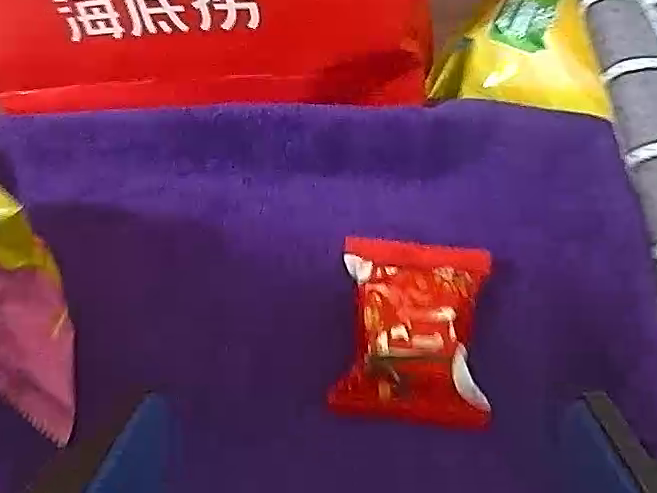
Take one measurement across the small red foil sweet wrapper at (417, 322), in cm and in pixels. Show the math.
Real size ≈ 6.6 cm
Edge pixels: (407, 420), (426, 245)
Size in pixels = √((426 - 407)² + (420 - 245)²) = 176 px
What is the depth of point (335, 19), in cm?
23.4
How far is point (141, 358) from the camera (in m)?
0.234
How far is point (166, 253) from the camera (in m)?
0.264
